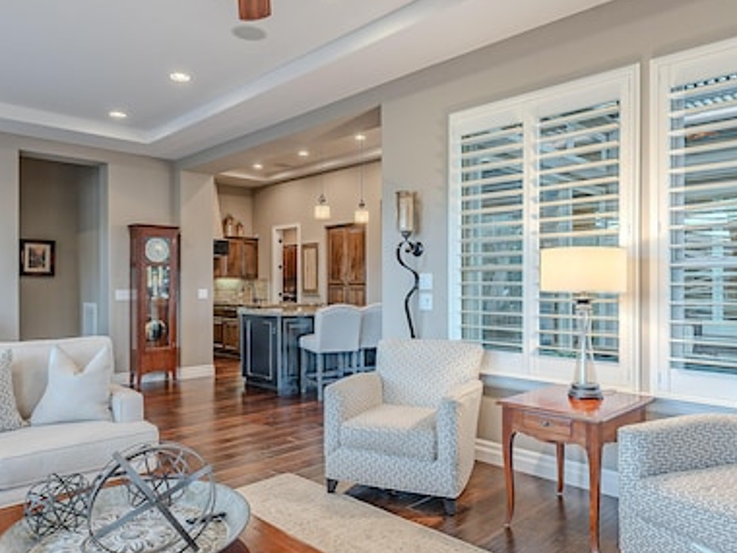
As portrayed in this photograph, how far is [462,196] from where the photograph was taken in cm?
412

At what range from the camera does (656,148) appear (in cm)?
317

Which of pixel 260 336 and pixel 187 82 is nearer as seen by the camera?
pixel 187 82

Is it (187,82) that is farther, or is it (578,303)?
(187,82)

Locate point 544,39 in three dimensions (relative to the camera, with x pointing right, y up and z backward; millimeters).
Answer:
(1114, 1501, -3680)

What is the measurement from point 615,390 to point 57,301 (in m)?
7.05

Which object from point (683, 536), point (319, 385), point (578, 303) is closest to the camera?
point (683, 536)

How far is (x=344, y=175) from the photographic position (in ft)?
30.2

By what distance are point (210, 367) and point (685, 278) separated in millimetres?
6179

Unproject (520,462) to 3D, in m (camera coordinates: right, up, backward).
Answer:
(0.99, -1.22, -3.76)

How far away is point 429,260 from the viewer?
14.2 ft

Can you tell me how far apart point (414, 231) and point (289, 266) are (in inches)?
245

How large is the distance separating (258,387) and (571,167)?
4592 millimetres

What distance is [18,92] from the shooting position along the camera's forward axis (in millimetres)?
5272

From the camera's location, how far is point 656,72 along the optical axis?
10.4ft

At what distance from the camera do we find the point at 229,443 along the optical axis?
14.6 feet

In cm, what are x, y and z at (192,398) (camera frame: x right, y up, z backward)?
(-189, -132, -620)

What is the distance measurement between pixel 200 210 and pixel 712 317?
6291mm

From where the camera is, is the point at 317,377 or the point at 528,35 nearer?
the point at 528,35

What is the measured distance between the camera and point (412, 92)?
14.7 ft

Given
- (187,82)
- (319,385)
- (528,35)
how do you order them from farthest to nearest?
1. (319,385)
2. (187,82)
3. (528,35)

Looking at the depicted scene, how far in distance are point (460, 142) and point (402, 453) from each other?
7.26 ft

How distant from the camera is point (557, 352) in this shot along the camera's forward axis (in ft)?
11.8
